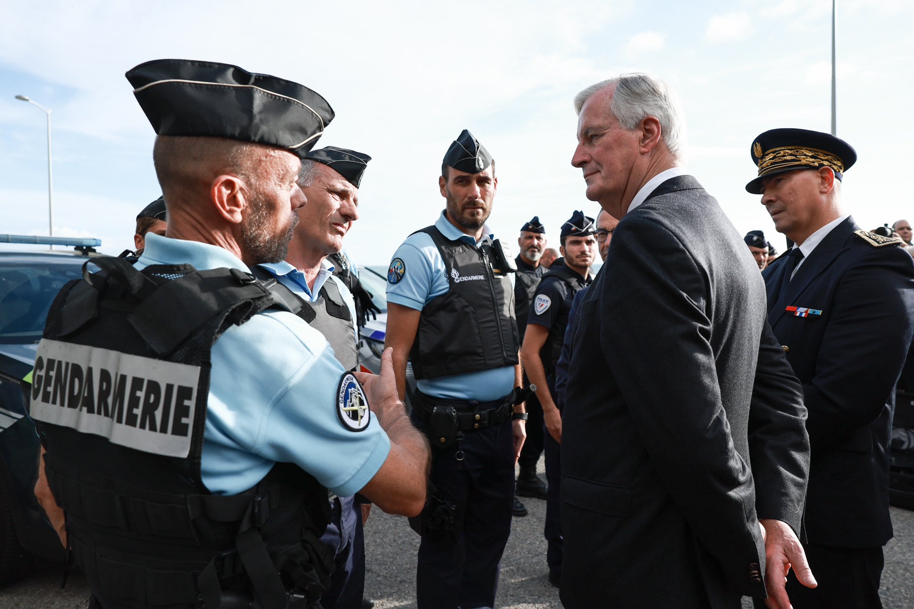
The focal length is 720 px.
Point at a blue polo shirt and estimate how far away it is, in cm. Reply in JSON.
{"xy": [273, 395], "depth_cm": 113.9}
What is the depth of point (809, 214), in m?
1.978
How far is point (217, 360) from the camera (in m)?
1.135
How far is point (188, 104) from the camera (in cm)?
124.2
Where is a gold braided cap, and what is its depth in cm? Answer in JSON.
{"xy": [795, 159], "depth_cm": 200.3}
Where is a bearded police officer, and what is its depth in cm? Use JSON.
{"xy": [548, 356], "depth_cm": 303.2}
